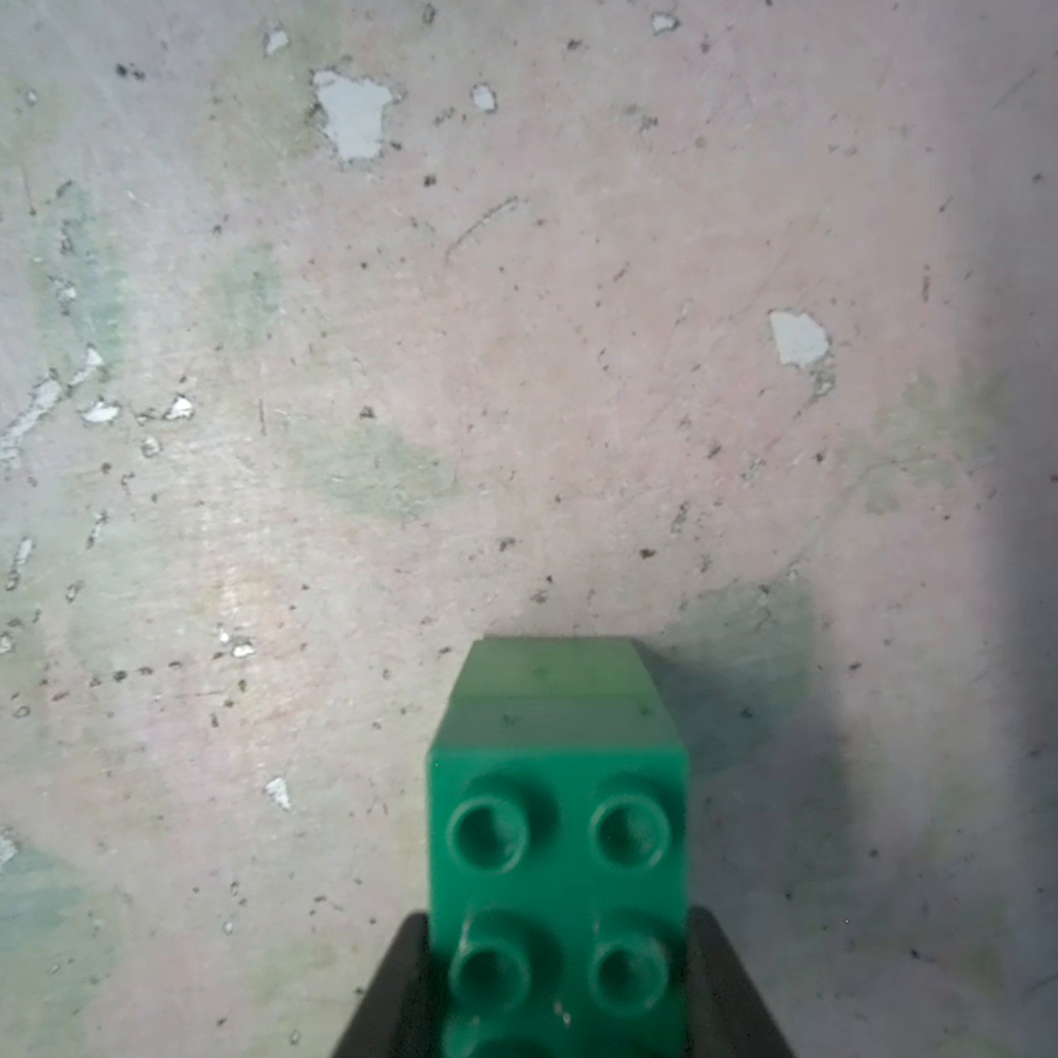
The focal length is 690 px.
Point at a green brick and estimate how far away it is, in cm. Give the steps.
Position in the image: (554, 753)
Opposite edges: (430, 888), (686, 888)
Size in pixels = 686 - 430 = 256 px
Real size: about 3.0 cm
Depth = focal length * real size / size in pixels = 690 * 3.0 / 256 = 8.1 cm
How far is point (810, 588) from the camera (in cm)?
13.9
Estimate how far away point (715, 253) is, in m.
0.133
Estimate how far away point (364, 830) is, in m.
0.146
